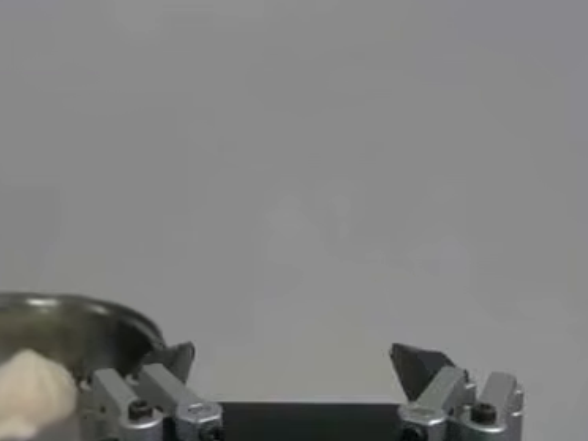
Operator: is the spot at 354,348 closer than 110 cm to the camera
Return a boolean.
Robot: True
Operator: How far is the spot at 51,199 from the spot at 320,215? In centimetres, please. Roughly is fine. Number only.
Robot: 42
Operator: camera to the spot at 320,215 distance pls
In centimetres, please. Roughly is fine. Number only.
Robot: 55
